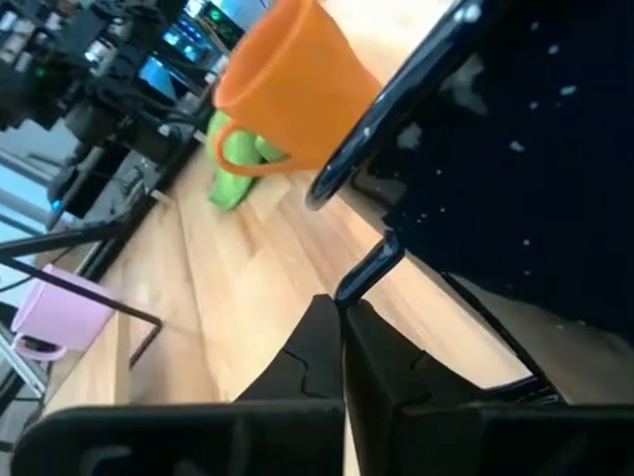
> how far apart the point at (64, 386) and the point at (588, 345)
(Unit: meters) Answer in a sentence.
Going straight from the point at (64, 386) to the point at (588, 345) covers 0.446m.
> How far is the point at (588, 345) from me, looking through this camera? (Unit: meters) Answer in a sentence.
Looking through the camera, the point at (588, 345) is about 0.092m away.
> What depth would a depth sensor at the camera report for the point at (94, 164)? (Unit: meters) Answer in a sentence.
Judging by eye, the point at (94, 164) is 0.987m from the camera.
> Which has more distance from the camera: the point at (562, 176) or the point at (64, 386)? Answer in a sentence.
Depth comparison of the point at (64, 386) and the point at (562, 176): the farther is the point at (64, 386).
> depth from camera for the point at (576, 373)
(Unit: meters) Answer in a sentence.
In this image, the depth of the point at (576, 373) is roughly 0.099m.
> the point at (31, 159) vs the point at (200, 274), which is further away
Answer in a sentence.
Seen from the camera, of the point at (31, 159) and the point at (200, 274) the further one is the point at (31, 159).
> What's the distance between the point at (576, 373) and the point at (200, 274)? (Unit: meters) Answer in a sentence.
The distance from the point at (576, 373) to the point at (200, 274) is 0.357m.
